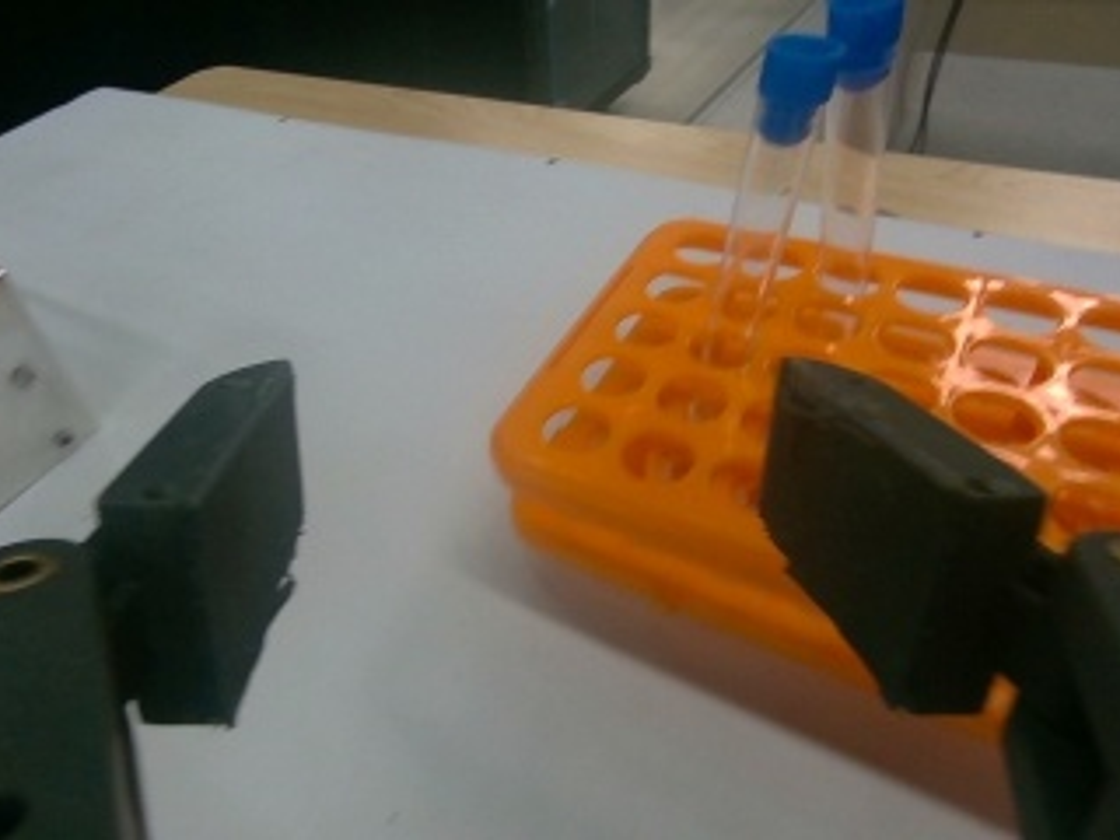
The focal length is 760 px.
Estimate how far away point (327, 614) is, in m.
0.224
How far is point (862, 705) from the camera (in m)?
0.184
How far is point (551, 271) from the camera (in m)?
0.334
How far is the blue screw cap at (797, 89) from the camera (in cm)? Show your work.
Physical span ≈ 1.5 cm
Opposite edges: (760, 77), (827, 99)
Span in pixels = √((827 - 760)² + (99 - 77)²) = 71 px
Depth = focal length × physical span / span in pixels = 760 × 1.5 / 71 = 16.1 cm
